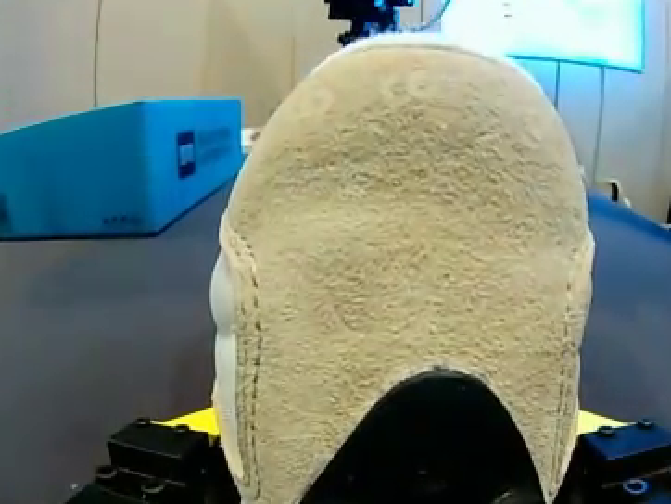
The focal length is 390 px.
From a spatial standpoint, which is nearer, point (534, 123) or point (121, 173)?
point (534, 123)

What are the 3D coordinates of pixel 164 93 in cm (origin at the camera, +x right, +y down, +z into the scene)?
(-120.3, -105.9, 234.6)

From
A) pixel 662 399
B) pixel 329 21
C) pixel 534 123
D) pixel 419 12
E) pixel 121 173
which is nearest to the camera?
pixel 534 123

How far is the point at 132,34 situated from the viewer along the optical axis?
2010 millimetres

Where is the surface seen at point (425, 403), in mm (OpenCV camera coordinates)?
(15, 26, 62)

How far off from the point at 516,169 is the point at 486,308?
2.7cm

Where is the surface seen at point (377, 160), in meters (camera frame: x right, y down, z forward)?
(0.007, -0.017, 0.069)

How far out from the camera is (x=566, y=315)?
6.6 centimetres

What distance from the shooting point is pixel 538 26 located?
1.478 metres

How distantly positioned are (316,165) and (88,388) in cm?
18.1

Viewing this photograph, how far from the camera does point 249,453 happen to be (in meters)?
0.071

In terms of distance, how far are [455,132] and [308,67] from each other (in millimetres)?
2508

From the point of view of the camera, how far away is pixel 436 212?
6.9 cm

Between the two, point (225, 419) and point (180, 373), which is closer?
point (225, 419)

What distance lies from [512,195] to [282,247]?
1.72 inches

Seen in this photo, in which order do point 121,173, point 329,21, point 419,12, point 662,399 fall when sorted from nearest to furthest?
1. point 662,399
2. point 121,173
3. point 419,12
4. point 329,21

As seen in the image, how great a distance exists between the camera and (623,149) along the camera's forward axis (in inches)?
70.33

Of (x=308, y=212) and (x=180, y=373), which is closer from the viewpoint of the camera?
(x=308, y=212)

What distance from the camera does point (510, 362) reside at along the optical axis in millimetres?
66

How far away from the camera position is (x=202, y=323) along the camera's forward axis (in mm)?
231

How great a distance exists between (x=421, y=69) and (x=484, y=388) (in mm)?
59

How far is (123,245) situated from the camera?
368 millimetres

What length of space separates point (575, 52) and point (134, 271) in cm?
192.9
